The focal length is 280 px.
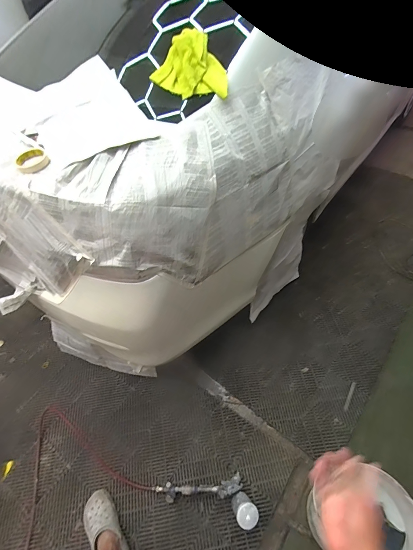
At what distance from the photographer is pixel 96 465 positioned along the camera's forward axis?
1238mm

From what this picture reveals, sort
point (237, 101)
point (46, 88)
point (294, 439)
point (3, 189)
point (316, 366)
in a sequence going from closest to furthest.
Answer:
point (3, 189) → point (237, 101) → point (46, 88) → point (294, 439) → point (316, 366)

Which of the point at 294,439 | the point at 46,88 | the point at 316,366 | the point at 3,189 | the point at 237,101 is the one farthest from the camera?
the point at 316,366

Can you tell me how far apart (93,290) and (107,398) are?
2.474ft

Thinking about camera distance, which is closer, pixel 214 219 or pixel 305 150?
pixel 214 219

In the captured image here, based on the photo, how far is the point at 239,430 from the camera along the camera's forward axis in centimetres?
128.8

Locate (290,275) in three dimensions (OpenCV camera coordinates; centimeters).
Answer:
(50.6, 0.1, 170.8)

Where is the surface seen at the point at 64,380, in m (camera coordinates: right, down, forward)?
(-0.725, 0.541, 1.440)

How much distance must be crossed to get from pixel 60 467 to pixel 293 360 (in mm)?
1177

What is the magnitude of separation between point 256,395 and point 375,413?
21.38 inches

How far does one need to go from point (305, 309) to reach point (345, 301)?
25.7cm

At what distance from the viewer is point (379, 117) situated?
1.62 m

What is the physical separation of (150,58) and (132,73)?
0.478ft

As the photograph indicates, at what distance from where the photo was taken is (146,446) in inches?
50.02

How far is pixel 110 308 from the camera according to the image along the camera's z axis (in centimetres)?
97.2

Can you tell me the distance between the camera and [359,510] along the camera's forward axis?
0.42m

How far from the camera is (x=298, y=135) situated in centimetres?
100.7

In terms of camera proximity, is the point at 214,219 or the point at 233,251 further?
the point at 233,251

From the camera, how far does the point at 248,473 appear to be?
1.18 meters

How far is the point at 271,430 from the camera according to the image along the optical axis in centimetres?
128.3

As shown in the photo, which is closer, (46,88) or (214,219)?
(214,219)

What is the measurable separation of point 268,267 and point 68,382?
1153mm

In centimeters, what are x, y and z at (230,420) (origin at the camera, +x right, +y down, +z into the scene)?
(11.4, 68.1, 131.6)
